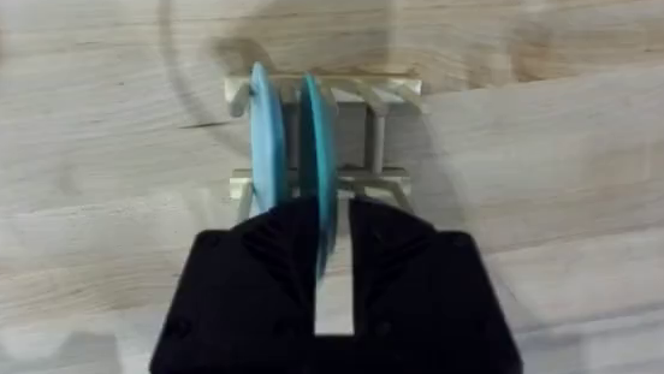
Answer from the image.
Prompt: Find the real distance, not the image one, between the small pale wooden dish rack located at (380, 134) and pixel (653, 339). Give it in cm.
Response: about 33.9 cm

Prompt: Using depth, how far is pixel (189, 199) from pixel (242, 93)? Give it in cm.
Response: about 9.2 cm

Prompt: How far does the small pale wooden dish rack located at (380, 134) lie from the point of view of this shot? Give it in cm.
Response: about 30.1 cm

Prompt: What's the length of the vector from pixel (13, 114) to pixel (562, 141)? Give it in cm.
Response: about 37.8 cm

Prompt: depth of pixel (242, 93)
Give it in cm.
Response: about 27.2 cm

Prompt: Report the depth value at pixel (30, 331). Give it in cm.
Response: about 34.5 cm

